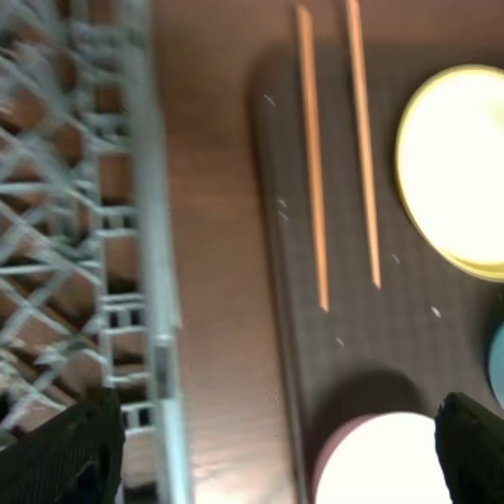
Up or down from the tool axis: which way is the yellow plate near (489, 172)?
down
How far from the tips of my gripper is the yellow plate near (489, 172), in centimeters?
38.1
